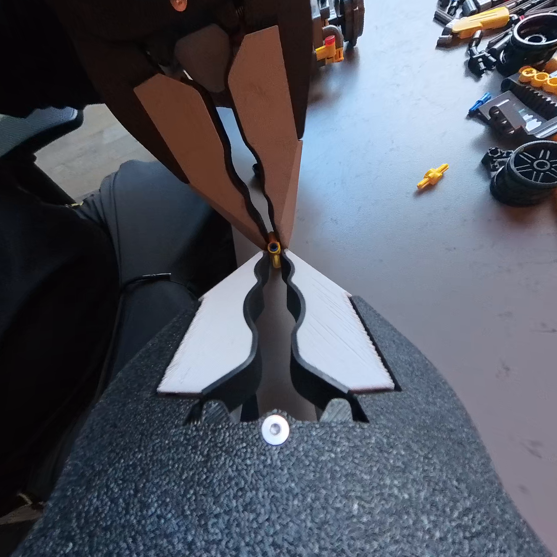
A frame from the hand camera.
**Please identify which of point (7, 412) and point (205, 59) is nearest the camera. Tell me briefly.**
That would be point (205, 59).

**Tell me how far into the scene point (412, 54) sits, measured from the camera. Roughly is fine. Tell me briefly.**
About 0.20 metres.

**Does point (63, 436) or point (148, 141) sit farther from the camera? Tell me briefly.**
I think point (63, 436).

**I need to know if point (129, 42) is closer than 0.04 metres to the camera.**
No

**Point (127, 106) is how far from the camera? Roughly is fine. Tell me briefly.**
Approximately 0.10 metres.

